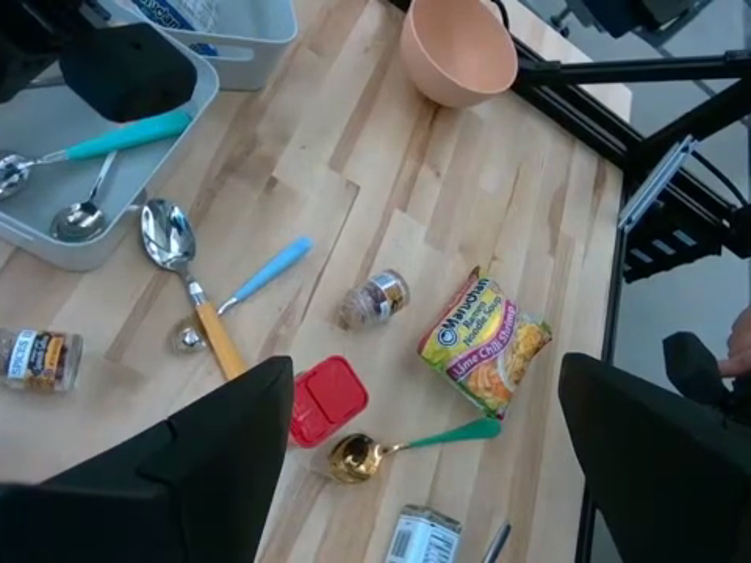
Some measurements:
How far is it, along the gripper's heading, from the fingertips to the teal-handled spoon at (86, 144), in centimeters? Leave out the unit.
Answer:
33.3
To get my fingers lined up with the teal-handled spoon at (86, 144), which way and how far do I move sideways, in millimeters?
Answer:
left: 256
